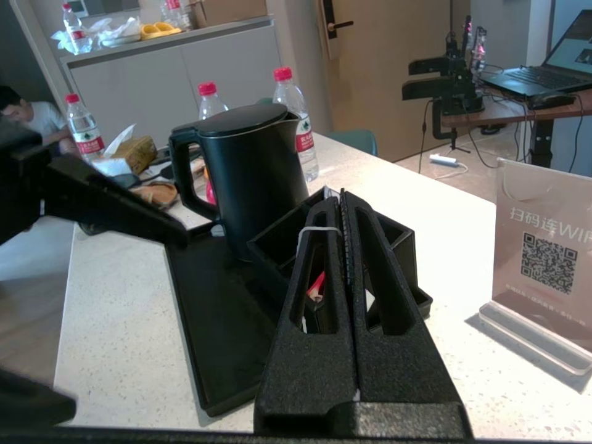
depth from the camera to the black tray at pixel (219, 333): 44 cm
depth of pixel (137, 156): 100 cm
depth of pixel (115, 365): 44 cm
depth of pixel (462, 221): 54 cm
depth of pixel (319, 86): 238 cm
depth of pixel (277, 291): 44 cm
